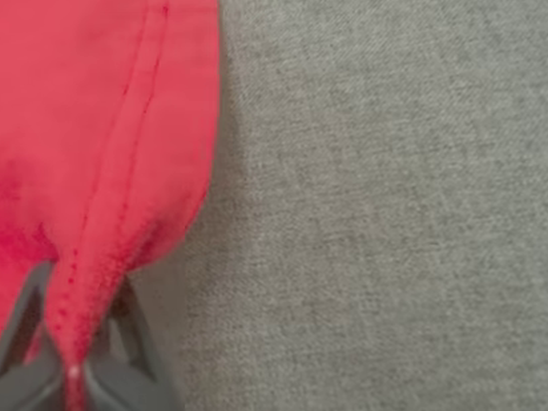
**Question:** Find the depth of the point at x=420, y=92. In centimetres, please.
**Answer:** 14.8 cm

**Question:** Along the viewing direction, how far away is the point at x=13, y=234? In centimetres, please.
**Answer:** 13.3 cm

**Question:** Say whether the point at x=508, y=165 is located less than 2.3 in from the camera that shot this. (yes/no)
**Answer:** no

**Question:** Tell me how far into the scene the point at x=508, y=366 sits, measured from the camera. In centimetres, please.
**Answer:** 12.1 cm

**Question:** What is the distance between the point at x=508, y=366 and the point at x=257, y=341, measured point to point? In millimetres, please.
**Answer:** 42 mm

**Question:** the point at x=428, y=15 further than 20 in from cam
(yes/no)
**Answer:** no

